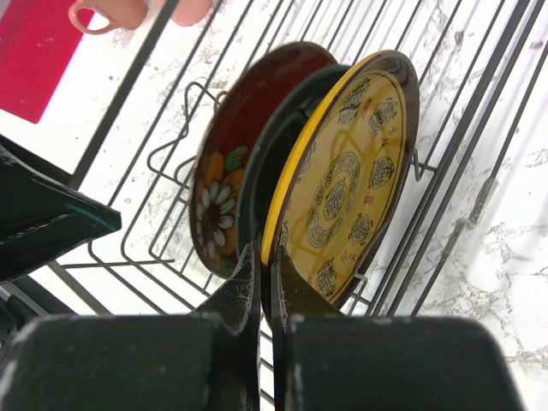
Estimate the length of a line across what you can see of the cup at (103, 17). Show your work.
True span ≈ 9.3 cm
Endpoints: (68, 17), (145, 17)
Span in pixels = 145 − 68 = 77 px
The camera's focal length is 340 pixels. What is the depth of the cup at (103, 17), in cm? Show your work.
Distance from the camera = focal length × true span ÷ span in pixels = 340 × 9.3 ÷ 77 = 41.1 cm
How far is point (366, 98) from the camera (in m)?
0.17
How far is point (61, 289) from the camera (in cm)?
39.4
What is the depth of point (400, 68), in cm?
16.1
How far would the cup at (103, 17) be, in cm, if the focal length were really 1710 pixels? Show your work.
Distance from the camera = focal length × true span ÷ span in pixels = 1710 × 9.3 ÷ 77 = 206.5 cm
